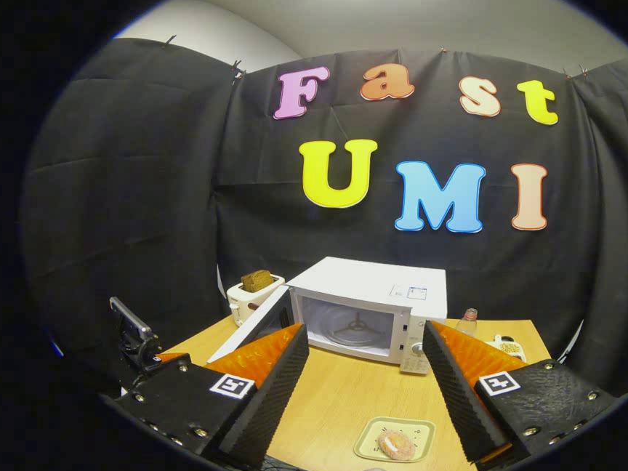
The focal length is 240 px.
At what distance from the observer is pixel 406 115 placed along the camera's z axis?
2.492 feet

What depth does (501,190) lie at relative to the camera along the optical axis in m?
0.655

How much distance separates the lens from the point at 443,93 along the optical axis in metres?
0.678

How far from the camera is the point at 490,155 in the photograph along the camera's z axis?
2.136 feet

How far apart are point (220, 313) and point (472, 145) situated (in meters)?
1.511

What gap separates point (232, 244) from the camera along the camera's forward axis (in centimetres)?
111.4

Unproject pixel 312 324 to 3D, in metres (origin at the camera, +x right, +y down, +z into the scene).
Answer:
(-0.014, 0.297, 0.647)

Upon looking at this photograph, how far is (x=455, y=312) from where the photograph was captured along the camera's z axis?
0.794 m

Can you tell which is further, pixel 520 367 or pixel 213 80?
pixel 213 80

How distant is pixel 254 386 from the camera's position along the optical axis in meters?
0.075

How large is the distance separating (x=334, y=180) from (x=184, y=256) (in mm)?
877

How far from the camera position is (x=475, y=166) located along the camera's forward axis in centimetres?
68.6

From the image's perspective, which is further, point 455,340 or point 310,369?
point 310,369

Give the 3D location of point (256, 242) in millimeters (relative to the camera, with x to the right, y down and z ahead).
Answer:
(-283, 39, 1111)

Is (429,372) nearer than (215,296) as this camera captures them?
Yes

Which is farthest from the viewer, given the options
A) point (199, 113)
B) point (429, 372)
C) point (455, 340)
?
point (199, 113)

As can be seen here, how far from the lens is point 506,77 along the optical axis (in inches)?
20.45

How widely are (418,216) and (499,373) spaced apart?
837 mm

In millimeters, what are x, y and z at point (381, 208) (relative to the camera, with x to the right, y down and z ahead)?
(260, -120, 864)

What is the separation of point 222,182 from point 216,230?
273 mm

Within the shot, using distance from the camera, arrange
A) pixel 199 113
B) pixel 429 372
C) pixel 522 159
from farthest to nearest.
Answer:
pixel 199 113
pixel 522 159
pixel 429 372

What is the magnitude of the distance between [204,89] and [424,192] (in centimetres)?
145.9

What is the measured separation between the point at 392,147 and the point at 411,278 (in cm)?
56.8
